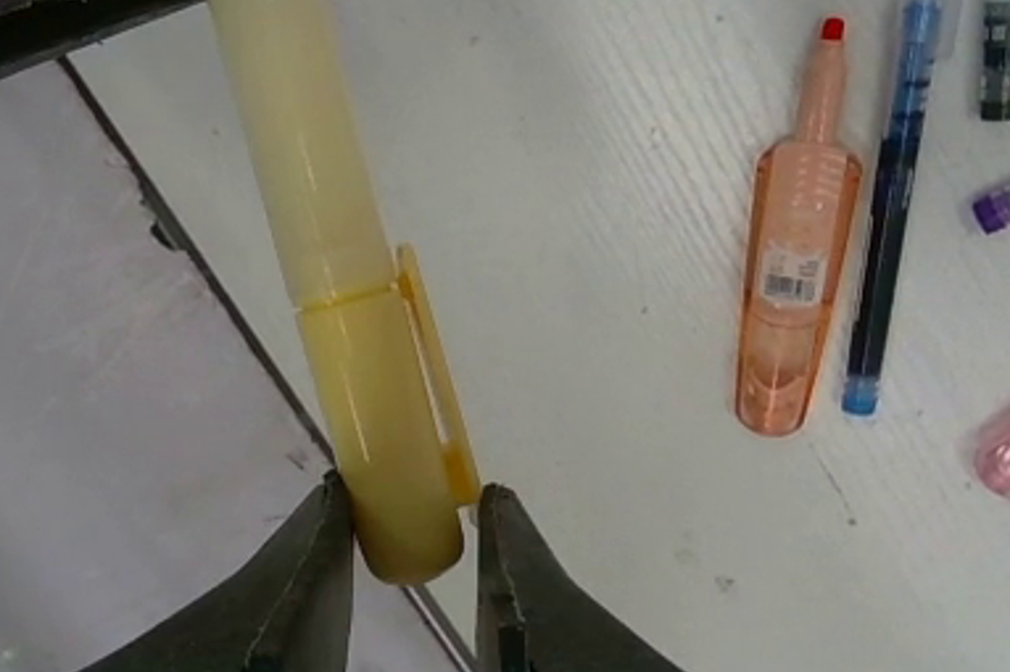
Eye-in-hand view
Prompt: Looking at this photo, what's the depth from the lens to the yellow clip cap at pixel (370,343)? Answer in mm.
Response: Around 132 millimeters.

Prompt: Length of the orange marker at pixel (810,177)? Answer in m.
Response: 0.115 meters, roughly.

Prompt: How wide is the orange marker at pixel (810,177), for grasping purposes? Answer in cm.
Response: The orange marker at pixel (810,177): about 2.5 centimeters.

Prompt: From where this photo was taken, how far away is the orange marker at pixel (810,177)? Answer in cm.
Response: It's roughly 27.1 centimeters from the lens.

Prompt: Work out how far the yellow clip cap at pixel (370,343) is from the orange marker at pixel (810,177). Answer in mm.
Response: About 180 millimeters.

